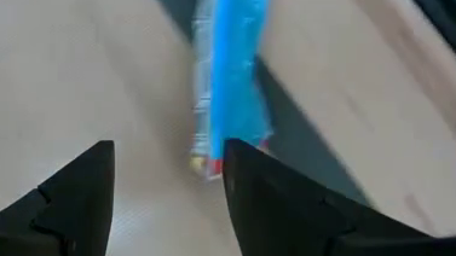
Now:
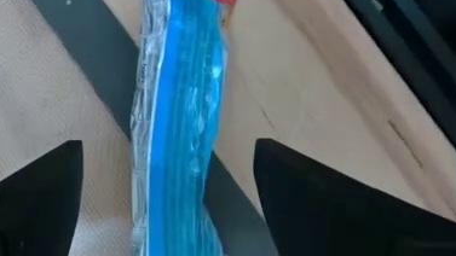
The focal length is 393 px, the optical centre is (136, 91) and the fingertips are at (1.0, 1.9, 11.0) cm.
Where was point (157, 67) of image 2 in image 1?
out of view
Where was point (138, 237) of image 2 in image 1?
[205, 104]
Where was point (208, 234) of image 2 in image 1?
[258, 106]
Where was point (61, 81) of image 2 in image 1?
[137, 2]
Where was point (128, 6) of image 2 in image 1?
out of view
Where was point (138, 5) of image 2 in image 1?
out of view
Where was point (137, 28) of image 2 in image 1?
out of view
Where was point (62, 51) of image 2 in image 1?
out of view
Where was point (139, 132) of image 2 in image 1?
[202, 30]
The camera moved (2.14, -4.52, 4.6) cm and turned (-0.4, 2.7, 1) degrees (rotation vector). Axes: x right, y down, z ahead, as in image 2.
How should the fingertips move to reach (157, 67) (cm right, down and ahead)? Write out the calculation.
Match in image 1: out of view, so can't triangulate
Estimated depth ≈ 13.1 cm
Right of the camera = (x - centre x) · depth / focal length = (157 - 136) · 13.1 / 393 = 0.7 cm
Down from the camera = (y - centre y) · depth / focal length = (67 - 91) · 13.1 / 393 = -0.8 cm
Offset = (right, down, depth) - fingertips = (0.7, -0.8, 13.1) - (1.0, 1.9, 11.0) = (-0.3, -2.7, 2.1) cm
Between the fingers? no
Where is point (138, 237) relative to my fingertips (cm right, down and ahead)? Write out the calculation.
Match in image 1: (205, 104)
Lens distortion: small
Without the rotation = (205, 104) rotated by (0.4, -2.7, -1) degrees = (186, 100)
Disparity in y = 100 - 237 = -137 px
Pixels from centre = 100 - 91 = 9 px
Depth = (focal length · move down - pixels from centre · move ahead) / disparity = (393 · (-4.52) - 9 · 4.6) / (-137) = (-1776.36 - 41.4) / (-137) = -1817.76 / (-137) = 13.3 cm
Right of the camera = (x - centre x) · depth / focal length = (138 - 136) · 13.3 / 393 = 0.1 cm
Down from the camera = (y - centre y) · depth / focal length = (237 - 91) · 13.3 / 393 = 4.9 cm
Offset = (right, down, depth) - fingertips = (0.1, 4.9, 13.3) - (1.0, 1.9, 11.0) = (-0.9, 3.0, 2.3) cm
Between the fingers? no
